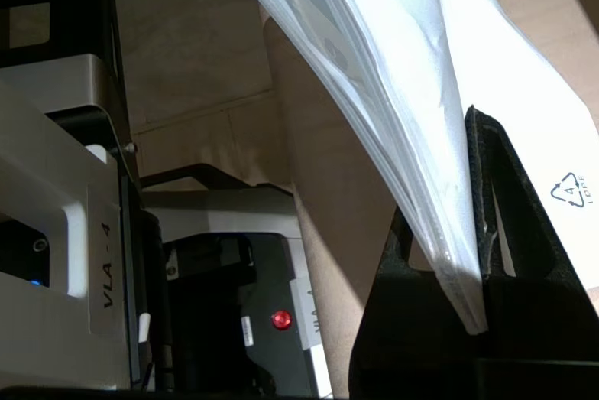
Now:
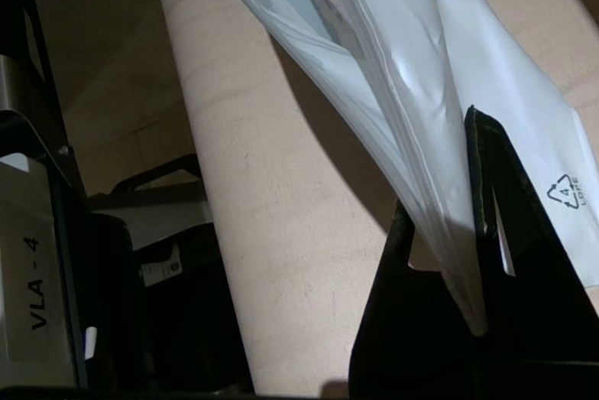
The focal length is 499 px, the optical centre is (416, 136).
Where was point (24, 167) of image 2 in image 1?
[103, 159]
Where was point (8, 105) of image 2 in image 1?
[92, 100]
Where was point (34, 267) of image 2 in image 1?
[107, 251]
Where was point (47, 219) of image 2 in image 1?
[116, 209]
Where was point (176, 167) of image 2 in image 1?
[183, 174]
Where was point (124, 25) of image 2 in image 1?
[143, 28]
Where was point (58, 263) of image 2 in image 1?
[121, 250]
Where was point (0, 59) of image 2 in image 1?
[89, 57]
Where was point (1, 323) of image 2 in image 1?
[86, 297]
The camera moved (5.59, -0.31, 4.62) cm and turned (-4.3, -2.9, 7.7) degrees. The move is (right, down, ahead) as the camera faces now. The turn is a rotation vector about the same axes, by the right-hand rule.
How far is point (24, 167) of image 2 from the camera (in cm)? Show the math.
Match in image 1: (103, 159)
Lens distortion: small
Corrected for the turn = (103, 159) rotated by (4.3, 2.9, -7.7) degrees = (141, 160)
Shift in x = 141 - 24 = 117 px
Pixels from centre = 141 - 416 = -275 px
Depth = (focal length * move right - pixels from centre * move ahead) / shift = (499 * 5.59 - (-275) * 4.62) / 117 = (2789.41 - (-1270.5)) / 117 = 4059.91 / 117 = 34.7 cm
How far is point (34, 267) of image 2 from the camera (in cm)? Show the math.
Match in image 1: (107, 251)
Lens distortion: small
Corrected for the turn = (107, 251) rotated by (4.3, 2.9, -7.7) degrees = (160, 246)
Shift in x = 160 - 34 = 126 px
Pixels from centre = 160 - 416 = -256 px
Depth = (focal length * move right - pixels from centre * move ahead) / shift = (499 * 5.59 - (-256) * 4.62) / 126 = (2789.41 - (-1182.72)) / 126 = 3972.13 / 126 = 31.5 cm
